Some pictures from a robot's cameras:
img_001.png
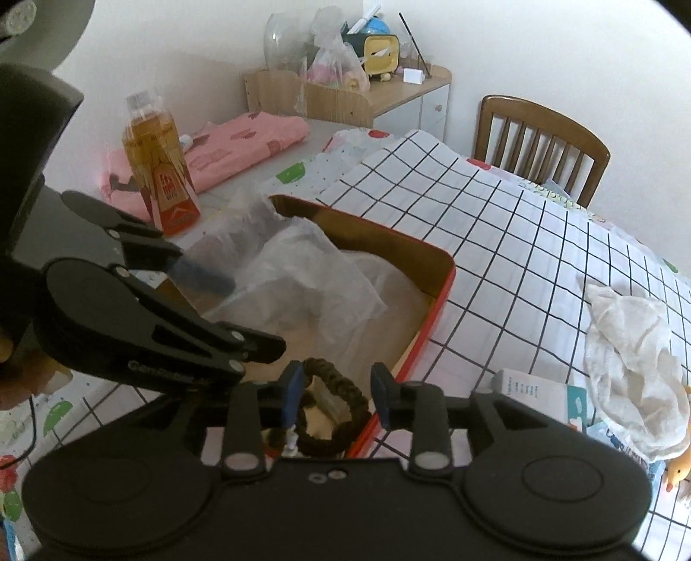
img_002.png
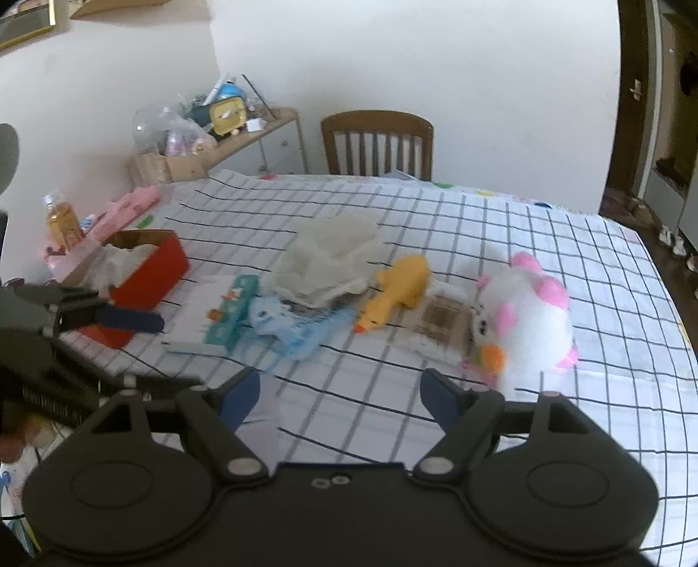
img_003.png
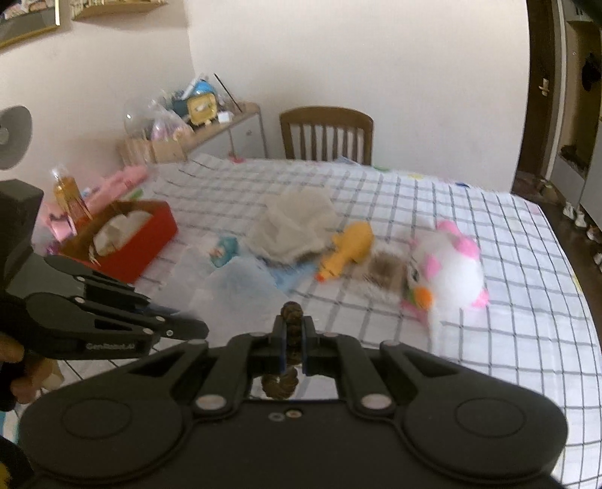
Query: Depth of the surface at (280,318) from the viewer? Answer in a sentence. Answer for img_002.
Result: The distance between the lens and the surface at (280,318) is 13.1 in.
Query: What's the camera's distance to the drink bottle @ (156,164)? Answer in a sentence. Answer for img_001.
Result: The distance between the camera and the drink bottle @ (156,164) comes out to 11.4 in.
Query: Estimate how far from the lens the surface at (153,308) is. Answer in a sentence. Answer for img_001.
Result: Looking through the camera, the surface at (153,308) is about 4.5 in away.
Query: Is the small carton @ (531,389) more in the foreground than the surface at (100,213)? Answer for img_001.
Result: no
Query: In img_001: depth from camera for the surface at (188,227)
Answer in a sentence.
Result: From where the picture was taken, the surface at (188,227) is about 14.4 in away.
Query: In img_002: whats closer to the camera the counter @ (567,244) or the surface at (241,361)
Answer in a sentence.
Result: Comparing the counter @ (567,244) with the surface at (241,361), the nearer to the camera is the surface at (241,361).
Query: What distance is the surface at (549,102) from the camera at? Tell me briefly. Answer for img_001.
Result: The depth of the surface at (549,102) is 28.7 in.
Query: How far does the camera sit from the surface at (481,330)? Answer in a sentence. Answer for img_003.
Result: The distance between the lens and the surface at (481,330) is 10.4 in.
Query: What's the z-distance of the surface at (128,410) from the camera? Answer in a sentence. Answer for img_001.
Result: The photo places the surface at (128,410) at a depth of 8.2 in.
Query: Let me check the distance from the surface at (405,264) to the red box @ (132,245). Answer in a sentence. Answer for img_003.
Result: The direct distance between the surface at (405,264) and the red box @ (132,245) works out to 15.4 in.
